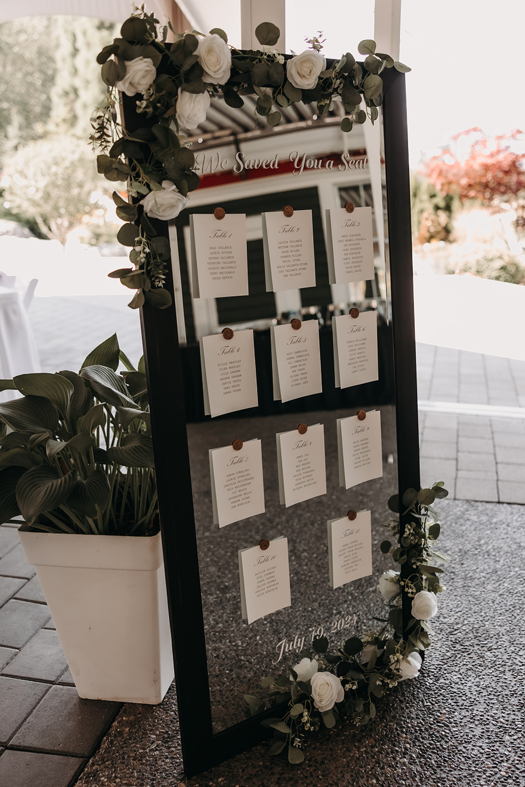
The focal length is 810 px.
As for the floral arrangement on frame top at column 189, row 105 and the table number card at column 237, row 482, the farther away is the table number card.
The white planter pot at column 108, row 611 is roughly twenty-nine centimetres across.
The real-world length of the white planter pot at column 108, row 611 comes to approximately forty-six centimetres.
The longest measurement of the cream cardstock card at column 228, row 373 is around seventeen centimetres.
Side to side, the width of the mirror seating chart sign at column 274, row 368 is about fifty-seven centimetres.
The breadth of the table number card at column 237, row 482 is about eleven centimetres.
